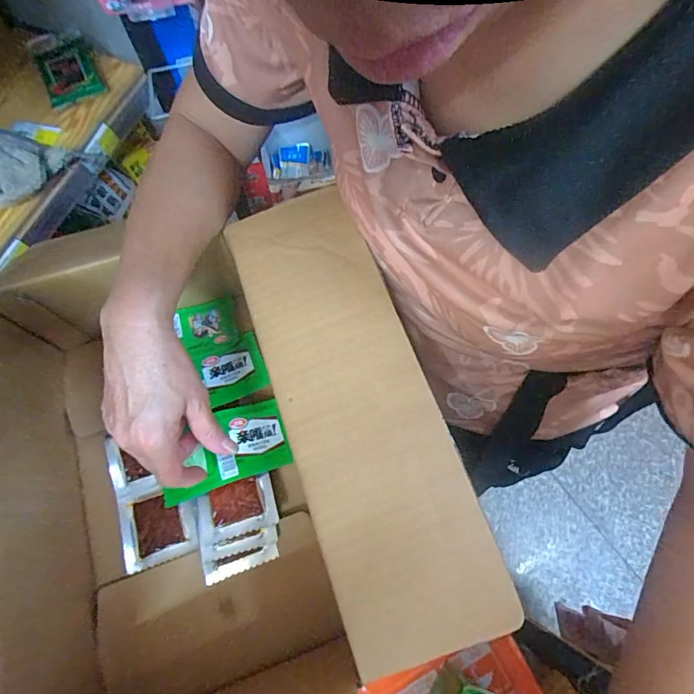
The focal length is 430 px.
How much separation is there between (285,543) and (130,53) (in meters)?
0.850

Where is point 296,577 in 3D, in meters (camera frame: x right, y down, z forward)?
(-0.046, 0.208, 0.387)

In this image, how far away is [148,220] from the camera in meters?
0.339

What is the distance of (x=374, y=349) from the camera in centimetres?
32.3

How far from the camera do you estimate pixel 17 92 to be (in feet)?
2.570

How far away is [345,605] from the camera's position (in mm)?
276

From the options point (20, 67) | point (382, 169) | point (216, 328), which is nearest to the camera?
point (382, 169)

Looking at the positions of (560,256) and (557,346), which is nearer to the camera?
(560,256)

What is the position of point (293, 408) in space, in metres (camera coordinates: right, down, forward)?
(-0.040, 0.046, 0.319)

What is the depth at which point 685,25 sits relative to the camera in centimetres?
13.8

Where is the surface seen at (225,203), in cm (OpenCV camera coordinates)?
(-10.8, -12.8, 38.1)

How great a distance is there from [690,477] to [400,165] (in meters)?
0.291

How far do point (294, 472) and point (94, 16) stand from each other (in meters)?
0.851

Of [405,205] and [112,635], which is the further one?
[112,635]

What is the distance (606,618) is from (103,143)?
1074 mm

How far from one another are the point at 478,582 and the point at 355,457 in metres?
0.108

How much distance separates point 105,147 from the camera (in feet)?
2.303

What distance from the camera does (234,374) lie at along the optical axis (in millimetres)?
439

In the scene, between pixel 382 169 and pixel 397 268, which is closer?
pixel 382 169

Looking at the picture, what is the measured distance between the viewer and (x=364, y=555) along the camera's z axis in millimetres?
278

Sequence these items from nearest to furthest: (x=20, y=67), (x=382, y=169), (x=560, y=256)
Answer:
1. (x=560, y=256)
2. (x=382, y=169)
3. (x=20, y=67)

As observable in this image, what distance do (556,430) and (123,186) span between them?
2.936 ft

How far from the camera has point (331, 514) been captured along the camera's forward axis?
0.288 metres
